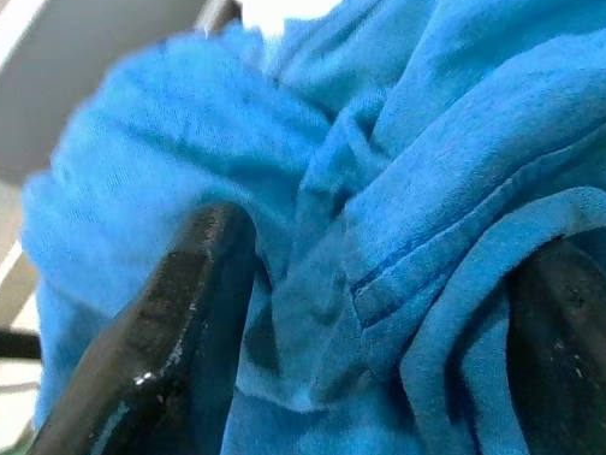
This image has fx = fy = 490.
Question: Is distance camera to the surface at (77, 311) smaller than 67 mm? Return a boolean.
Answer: false

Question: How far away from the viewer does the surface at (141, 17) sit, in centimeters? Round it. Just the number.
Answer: 29

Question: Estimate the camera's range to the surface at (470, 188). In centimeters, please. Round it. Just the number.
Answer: 8

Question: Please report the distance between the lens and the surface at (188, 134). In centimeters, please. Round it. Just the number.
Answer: 12

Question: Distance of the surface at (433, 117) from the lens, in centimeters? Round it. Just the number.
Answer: 10

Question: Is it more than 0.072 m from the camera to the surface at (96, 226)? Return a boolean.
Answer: true

